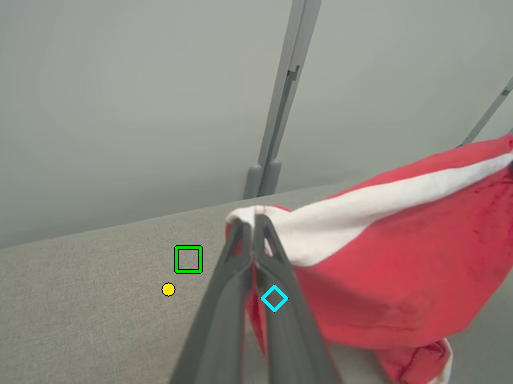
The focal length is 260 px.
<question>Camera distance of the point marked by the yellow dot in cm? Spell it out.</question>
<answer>twenty-nine centimetres</answer>
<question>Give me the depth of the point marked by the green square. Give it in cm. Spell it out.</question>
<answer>thirty-two centimetres</answer>
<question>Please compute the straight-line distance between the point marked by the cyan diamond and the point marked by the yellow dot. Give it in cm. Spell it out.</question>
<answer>twenty-five centimetres</answer>
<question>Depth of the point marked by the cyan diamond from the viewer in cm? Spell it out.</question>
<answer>seven centimetres</answer>
